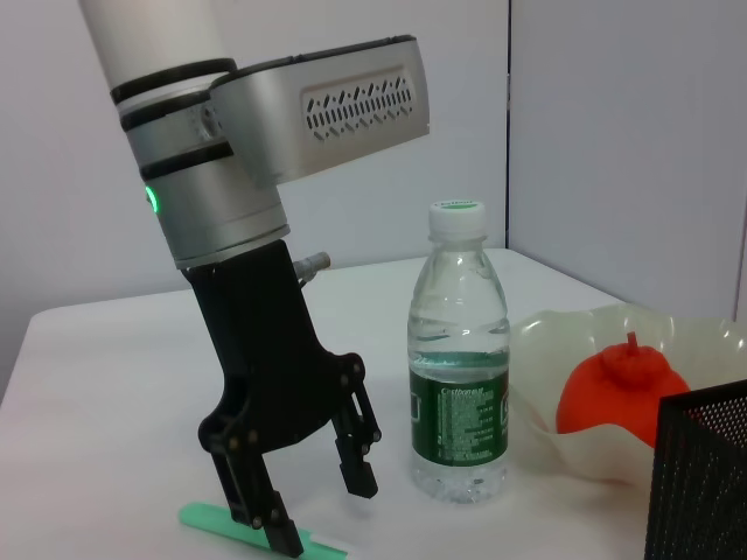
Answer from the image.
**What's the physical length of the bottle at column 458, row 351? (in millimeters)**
177 mm

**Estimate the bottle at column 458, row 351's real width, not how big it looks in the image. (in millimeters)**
58 mm

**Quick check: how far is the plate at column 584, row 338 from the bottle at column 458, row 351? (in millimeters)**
201 mm

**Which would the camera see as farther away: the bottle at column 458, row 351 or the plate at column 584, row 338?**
the plate

